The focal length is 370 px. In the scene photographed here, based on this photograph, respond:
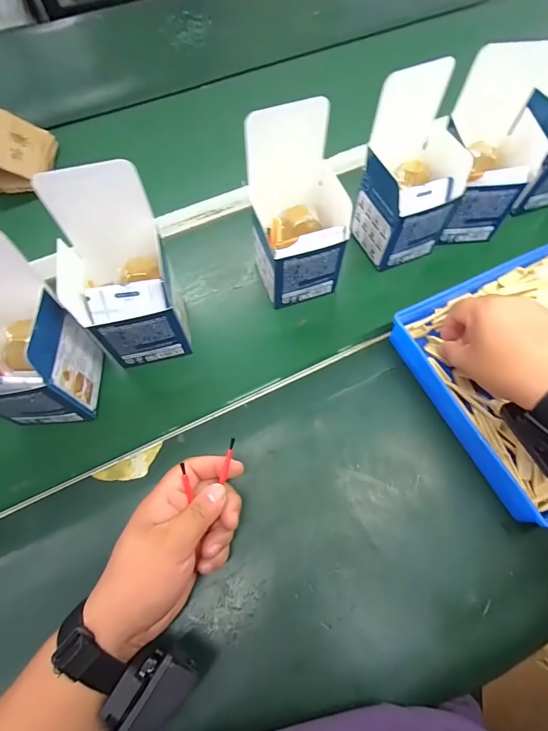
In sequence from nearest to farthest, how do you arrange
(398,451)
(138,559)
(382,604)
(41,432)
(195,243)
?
(138,559) → (382,604) → (398,451) → (41,432) → (195,243)

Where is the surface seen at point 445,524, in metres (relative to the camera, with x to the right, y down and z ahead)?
(0.160, 0.148, 0.344)

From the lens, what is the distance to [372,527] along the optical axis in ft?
1.135

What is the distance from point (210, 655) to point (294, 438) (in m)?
0.193

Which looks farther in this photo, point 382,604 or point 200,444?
point 200,444

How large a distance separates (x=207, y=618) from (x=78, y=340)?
0.916ft

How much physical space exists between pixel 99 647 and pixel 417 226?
47.3 cm

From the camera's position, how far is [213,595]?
31.8 cm

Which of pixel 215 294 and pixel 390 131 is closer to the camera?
pixel 390 131

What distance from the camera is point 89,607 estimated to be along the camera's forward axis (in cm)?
26.2

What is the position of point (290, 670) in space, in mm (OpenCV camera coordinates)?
(14, 250, 303)

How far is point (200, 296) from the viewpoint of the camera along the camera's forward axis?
1.498 ft

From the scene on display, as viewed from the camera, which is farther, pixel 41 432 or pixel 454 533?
pixel 41 432

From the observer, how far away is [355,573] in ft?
1.090

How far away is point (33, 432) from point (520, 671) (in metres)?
0.636

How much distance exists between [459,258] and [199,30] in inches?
25.84

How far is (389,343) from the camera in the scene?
428 millimetres

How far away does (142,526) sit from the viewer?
0.281m

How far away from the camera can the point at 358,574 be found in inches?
13.07

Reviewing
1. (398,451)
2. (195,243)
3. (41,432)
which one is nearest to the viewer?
(398,451)

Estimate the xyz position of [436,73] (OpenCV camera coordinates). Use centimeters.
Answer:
(15.9, -28.4, 36.0)

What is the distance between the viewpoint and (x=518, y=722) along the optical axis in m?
0.434

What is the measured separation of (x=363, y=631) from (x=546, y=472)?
20.4cm
